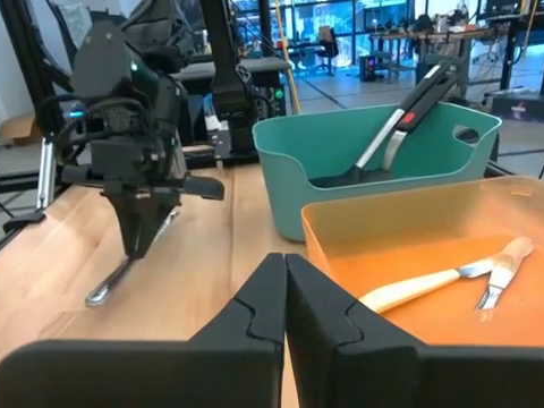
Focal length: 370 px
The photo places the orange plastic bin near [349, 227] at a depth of 15.8 in.
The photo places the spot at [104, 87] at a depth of 13.0 in.
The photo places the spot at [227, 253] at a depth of 17.2 in.
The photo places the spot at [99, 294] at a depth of 14.8 in.
